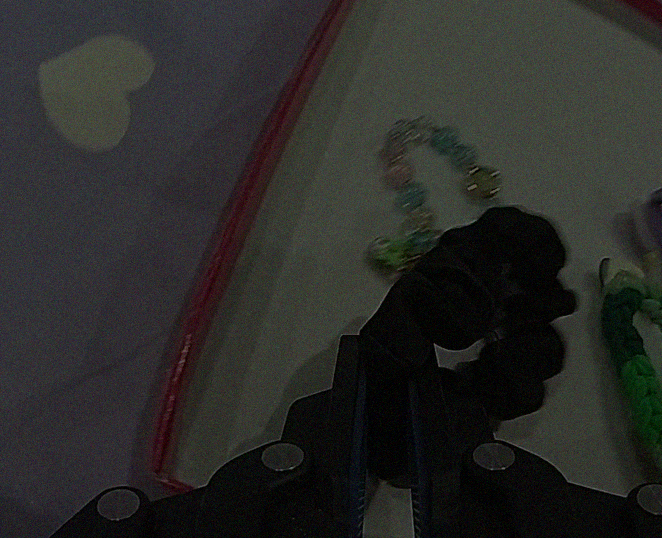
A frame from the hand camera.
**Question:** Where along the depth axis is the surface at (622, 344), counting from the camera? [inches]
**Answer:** 6.1 inches

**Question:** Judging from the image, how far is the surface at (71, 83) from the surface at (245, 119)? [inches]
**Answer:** 2.2 inches

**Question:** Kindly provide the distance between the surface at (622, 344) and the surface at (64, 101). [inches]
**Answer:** 7.5 inches

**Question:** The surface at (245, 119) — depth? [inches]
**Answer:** 6.2 inches

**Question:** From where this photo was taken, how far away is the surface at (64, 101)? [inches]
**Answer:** 5.5 inches

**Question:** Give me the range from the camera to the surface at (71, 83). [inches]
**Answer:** 5.6 inches

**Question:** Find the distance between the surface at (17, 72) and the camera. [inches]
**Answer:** 5.4 inches

